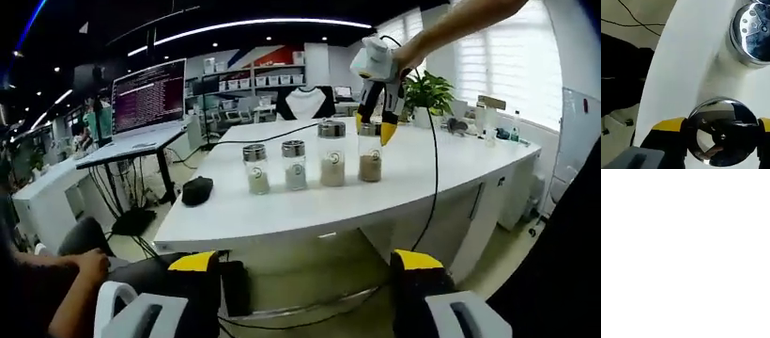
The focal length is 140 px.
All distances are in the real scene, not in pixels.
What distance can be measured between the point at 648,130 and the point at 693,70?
0.13m

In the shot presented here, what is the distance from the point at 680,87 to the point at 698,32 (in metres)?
0.10

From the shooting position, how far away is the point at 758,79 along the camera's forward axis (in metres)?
0.20

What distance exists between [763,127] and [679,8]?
23.5 cm

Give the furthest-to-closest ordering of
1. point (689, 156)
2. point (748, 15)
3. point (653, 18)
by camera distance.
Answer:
point (653, 18) > point (689, 156) > point (748, 15)

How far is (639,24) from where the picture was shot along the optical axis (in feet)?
3.64

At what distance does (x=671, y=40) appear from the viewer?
22.5cm

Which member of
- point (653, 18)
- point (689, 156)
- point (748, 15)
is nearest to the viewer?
point (748, 15)

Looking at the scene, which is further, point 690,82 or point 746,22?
point 690,82

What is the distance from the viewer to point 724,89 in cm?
20.8

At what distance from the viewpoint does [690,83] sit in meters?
0.22

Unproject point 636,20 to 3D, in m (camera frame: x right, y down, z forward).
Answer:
(-0.487, -0.554, 1.103)

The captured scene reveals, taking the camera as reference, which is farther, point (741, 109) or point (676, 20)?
point (676, 20)

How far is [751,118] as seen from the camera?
93mm

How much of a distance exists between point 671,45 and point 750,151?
19.4cm

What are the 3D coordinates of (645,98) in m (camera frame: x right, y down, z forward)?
(-0.069, 0.026, 0.227)

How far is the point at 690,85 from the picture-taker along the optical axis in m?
0.22

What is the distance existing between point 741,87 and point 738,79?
14 millimetres

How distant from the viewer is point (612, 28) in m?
1.15

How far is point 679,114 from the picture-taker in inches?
8.55

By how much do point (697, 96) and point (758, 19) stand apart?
0.15 metres

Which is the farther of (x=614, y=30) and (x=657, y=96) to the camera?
(x=614, y=30)

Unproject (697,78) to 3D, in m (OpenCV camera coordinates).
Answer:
(0.019, -0.009, 0.215)
